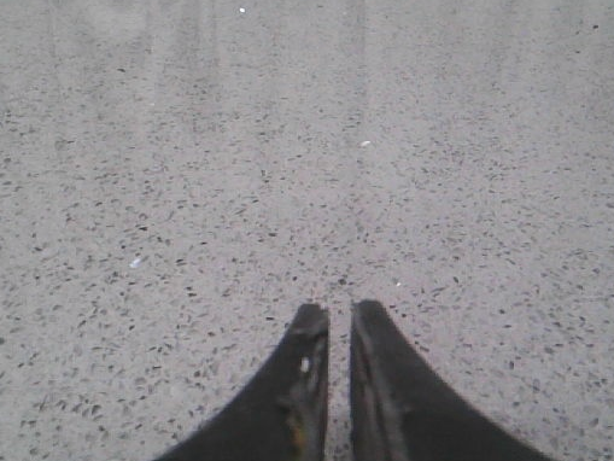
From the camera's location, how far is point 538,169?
0.855 ft

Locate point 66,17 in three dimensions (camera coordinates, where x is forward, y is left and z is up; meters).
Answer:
(0.402, 0.159, 0.142)

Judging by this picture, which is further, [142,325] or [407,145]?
[407,145]

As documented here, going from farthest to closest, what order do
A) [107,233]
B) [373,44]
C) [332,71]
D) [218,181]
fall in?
[373,44]
[332,71]
[218,181]
[107,233]

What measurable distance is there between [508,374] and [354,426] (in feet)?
0.295

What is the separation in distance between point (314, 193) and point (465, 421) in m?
0.174

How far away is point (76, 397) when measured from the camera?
0.531 feet

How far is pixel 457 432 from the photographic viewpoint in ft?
0.224

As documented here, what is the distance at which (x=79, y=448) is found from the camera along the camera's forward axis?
150 mm

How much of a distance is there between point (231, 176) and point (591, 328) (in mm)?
147

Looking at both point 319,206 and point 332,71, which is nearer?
point 319,206

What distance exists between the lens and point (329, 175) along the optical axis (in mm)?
252

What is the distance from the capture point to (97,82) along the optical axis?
1.052 ft

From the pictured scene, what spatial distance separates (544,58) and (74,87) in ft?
0.921

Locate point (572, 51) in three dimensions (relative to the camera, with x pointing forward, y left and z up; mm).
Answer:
(386, -177, 119)

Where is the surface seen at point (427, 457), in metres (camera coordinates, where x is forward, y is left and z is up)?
(0.063, -0.013, -0.024)

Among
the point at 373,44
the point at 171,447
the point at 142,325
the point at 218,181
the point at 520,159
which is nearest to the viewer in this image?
the point at 171,447

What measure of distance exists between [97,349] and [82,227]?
0.198ft

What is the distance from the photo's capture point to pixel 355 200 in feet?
0.780

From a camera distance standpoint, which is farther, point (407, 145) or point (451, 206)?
point (407, 145)

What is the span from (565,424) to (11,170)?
0.729 feet

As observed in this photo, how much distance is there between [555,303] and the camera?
19.3cm

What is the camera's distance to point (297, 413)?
0.075 m
